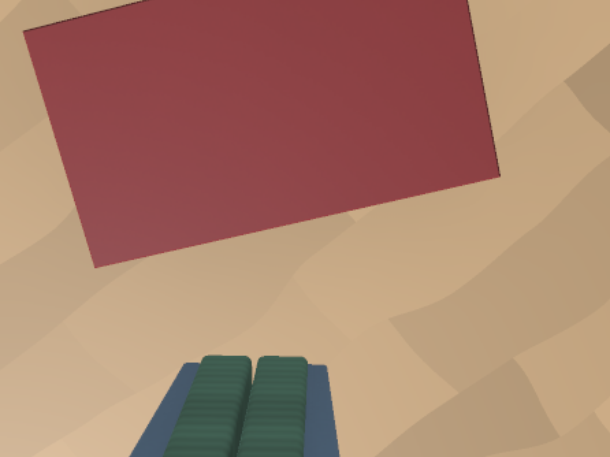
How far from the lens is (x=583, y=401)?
19.0cm

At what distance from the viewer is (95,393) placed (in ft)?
0.645

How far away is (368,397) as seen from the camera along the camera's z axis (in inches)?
7.59

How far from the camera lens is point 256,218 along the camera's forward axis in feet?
0.496

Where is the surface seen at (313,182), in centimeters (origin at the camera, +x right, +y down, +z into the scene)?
(0.2, -1.0, 14.9)

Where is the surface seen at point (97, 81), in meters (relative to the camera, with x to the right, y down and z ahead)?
(-0.043, -0.031, 0.147)

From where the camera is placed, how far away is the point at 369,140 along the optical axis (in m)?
0.146

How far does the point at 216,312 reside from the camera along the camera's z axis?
0.623 feet

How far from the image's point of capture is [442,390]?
0.628 ft

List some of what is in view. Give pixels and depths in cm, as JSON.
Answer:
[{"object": "block", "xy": [268, 97], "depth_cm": 14.6}]

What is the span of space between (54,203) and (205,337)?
54 millimetres

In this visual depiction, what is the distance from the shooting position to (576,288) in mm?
184

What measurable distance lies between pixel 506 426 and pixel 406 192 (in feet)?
0.275

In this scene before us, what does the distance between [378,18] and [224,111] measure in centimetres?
3.7

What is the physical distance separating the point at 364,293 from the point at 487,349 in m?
0.037
